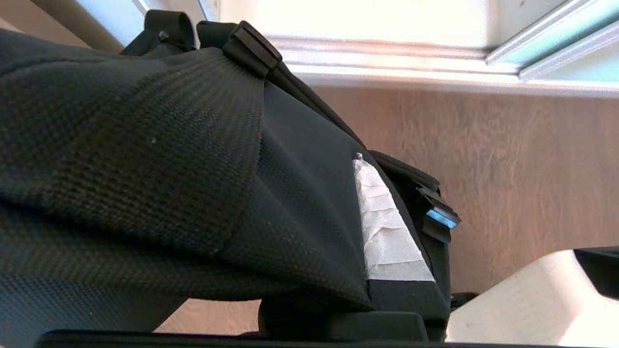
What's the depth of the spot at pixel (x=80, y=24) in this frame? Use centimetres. That's 50.9 centimetres.
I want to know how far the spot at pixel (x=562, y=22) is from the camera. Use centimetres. 66.1 centimetres from the camera.
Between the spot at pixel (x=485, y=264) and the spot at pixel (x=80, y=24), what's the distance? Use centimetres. The distance is about 110.6 centimetres.
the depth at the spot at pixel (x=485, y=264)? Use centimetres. 91.9 centimetres, roughly.
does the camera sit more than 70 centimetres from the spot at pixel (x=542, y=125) Yes
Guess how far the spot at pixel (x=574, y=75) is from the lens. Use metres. It's about 0.844 metres away.
